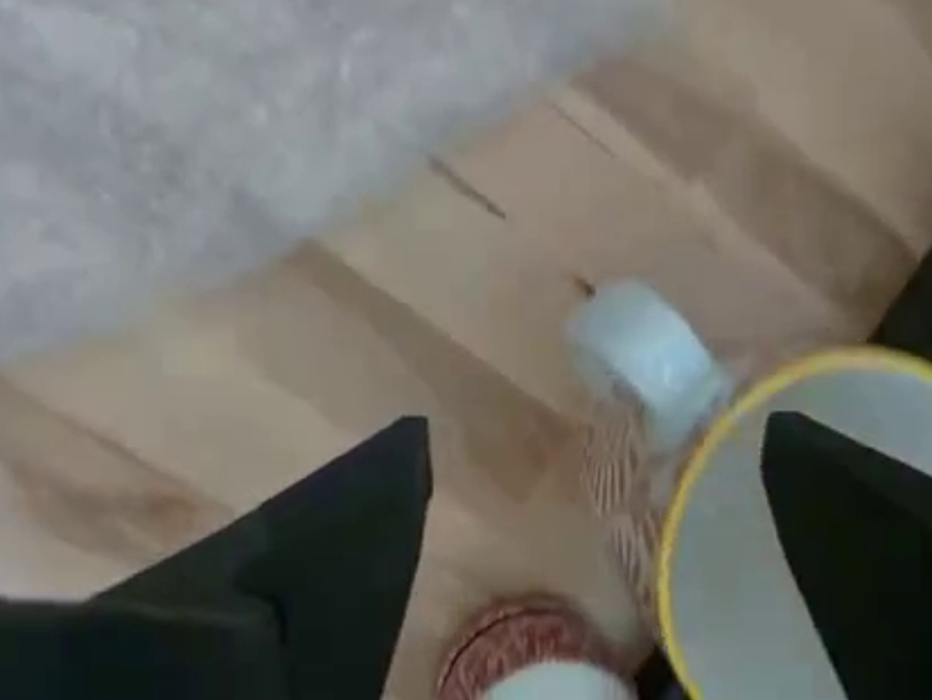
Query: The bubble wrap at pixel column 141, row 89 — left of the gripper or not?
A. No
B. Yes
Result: B.
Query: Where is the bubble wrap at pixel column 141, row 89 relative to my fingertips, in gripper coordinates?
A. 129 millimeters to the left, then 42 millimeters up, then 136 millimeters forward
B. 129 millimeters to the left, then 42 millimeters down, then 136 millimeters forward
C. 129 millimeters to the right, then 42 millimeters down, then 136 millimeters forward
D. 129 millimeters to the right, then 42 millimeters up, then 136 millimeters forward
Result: A.
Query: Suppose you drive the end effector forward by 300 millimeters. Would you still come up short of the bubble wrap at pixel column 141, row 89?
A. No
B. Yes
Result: A.
